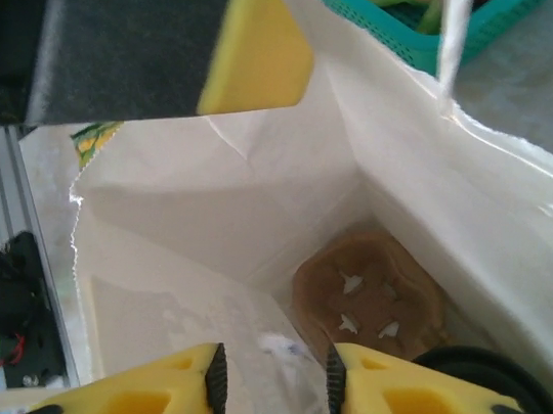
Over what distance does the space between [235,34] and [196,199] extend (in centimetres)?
10.9

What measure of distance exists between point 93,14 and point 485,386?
0.740 ft

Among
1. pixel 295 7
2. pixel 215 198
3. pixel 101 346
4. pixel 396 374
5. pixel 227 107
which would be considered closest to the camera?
pixel 396 374

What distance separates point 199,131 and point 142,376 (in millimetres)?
109

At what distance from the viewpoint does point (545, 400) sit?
19.0cm

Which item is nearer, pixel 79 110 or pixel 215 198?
pixel 79 110

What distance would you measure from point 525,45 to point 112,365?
0.45 meters

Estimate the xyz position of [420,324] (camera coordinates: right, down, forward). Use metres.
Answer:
(0.110, 0.090, 0.306)

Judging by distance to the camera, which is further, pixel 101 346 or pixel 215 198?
pixel 215 198

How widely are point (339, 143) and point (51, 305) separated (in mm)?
411

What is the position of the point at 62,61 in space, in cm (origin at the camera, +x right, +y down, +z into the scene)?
(-4.3, -2.9, 8.0)

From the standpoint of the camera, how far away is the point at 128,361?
0.12 meters

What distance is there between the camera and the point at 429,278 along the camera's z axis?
296 mm

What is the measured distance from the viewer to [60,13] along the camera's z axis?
3.04 inches

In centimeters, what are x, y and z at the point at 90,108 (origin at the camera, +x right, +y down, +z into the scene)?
(-3.9, -2.1, 8.5)

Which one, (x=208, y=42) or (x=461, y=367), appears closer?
(x=208, y=42)

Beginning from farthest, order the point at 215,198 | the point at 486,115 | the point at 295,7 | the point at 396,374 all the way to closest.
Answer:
1. the point at 486,115
2. the point at 215,198
3. the point at 295,7
4. the point at 396,374

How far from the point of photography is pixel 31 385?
428 mm

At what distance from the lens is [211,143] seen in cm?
17.0

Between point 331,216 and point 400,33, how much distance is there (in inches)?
6.32

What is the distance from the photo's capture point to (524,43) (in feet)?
1.29

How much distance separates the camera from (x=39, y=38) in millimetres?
83

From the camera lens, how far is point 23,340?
0.45m
